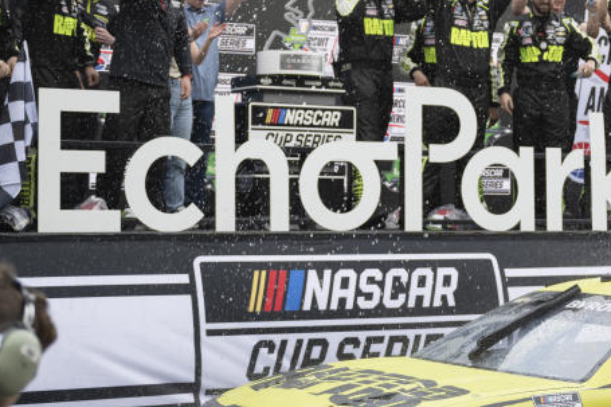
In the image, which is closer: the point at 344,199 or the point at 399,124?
the point at 344,199

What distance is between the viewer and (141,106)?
1041 cm

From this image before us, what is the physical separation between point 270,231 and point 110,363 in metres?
1.42

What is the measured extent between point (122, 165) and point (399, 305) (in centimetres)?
239

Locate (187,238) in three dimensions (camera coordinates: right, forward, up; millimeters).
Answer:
(-784, 8478, -234)

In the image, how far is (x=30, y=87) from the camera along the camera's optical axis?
10.2 meters

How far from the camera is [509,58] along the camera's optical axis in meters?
11.7

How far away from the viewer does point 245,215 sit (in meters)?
11.3

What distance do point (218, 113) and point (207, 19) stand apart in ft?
12.6

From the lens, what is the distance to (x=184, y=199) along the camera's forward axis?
10.7 metres

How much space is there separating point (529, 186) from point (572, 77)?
7.77 feet

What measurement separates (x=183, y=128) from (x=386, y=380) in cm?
573

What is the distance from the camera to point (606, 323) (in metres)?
6.09

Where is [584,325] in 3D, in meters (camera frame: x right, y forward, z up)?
(1.39, 6.15, -0.61)

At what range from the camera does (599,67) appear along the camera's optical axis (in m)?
15.1

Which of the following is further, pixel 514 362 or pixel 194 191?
pixel 194 191

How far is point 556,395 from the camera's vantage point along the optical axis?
552 centimetres

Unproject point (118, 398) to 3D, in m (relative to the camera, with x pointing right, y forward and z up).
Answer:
(-1.19, 8.20, -1.25)

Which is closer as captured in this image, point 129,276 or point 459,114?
point 129,276

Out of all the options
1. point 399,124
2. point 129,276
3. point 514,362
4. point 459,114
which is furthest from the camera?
point 399,124

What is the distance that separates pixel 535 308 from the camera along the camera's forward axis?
6.53 meters

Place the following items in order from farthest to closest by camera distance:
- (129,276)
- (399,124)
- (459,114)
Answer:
(399,124) → (459,114) → (129,276)

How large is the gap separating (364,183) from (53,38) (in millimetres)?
3006
